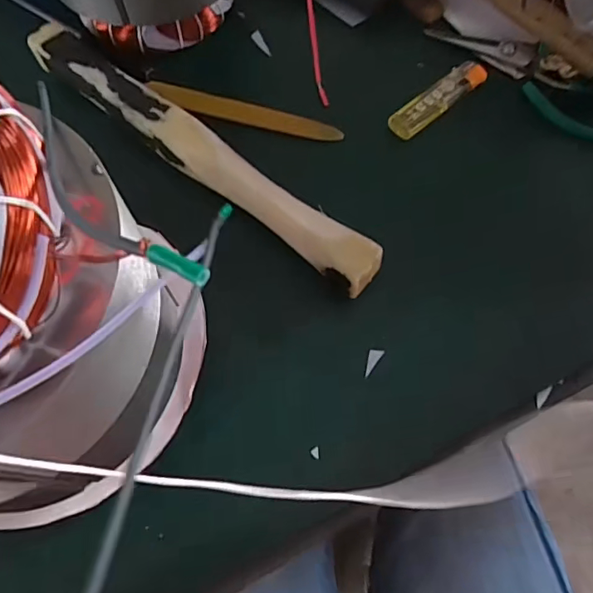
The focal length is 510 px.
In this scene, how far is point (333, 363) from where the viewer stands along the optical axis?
0.314 m

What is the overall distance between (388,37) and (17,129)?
1.167 feet

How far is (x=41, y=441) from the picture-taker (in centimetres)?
18.7

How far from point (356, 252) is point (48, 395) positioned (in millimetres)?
190

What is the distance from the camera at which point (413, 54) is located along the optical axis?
41.4cm

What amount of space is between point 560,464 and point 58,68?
1145 mm

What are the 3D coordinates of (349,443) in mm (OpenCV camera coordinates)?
(31, 85, 295)

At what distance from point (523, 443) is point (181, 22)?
42.03 inches

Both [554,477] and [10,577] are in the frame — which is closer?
[10,577]

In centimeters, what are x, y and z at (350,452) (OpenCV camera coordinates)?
(3.1, 9.0, 29.2)

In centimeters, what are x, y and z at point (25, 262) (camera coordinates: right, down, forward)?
(-7.7, -1.0, 14.4)

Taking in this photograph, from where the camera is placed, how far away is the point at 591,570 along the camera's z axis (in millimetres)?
1040

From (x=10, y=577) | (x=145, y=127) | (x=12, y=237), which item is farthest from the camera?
(x=145, y=127)

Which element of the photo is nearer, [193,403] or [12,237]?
[12,237]

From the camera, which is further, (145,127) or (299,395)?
(145,127)

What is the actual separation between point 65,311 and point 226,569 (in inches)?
6.79

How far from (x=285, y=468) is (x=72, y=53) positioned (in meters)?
0.343

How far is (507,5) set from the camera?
1.328 feet

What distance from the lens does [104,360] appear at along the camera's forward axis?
0.205m

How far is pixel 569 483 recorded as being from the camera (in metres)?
1.068

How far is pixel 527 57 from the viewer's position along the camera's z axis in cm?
39.9

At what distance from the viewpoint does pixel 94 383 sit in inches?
7.95

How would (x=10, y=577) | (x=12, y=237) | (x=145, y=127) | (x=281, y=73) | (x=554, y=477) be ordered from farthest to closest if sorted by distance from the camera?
(x=554, y=477) > (x=281, y=73) > (x=145, y=127) > (x=10, y=577) > (x=12, y=237)
